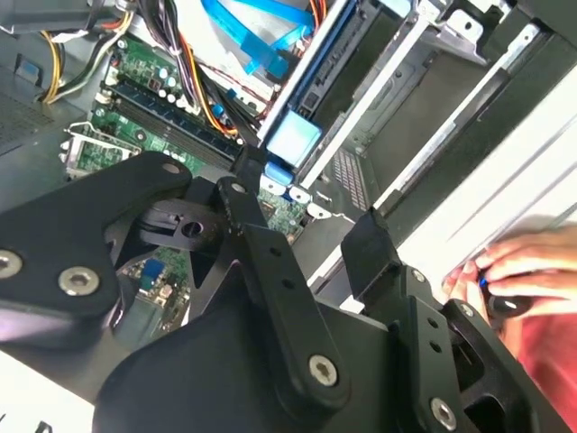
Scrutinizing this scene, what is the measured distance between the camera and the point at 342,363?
0.066 metres

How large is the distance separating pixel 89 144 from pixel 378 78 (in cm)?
31.0

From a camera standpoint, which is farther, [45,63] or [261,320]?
[45,63]

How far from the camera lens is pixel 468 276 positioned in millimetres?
409

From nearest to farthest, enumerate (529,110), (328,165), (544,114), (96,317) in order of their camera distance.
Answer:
(96,317) → (529,110) → (328,165) → (544,114)

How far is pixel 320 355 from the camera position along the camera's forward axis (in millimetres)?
64

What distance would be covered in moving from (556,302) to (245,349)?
0.429 m

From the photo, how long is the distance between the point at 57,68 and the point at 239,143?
168 mm

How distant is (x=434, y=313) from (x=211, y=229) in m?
0.065

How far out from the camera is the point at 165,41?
0.857ft

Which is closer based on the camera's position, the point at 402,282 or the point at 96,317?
the point at 96,317

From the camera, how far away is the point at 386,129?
1.095 feet

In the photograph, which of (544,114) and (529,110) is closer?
(529,110)

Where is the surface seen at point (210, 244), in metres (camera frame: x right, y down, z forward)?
(-0.022, 0.008, 0.104)

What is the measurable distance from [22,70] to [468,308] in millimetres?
424

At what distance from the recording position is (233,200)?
10.3cm

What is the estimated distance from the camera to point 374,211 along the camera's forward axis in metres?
0.150

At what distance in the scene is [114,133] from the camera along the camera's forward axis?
35.9 centimetres

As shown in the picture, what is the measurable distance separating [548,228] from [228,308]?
445 mm

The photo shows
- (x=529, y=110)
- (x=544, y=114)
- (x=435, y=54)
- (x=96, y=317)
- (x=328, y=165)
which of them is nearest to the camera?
(x=96, y=317)

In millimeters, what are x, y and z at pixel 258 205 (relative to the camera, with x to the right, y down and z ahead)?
(-9, -3, 108)

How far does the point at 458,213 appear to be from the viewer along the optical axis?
39.6cm

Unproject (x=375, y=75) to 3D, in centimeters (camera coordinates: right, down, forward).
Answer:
(4.6, -7.3, 18.6)
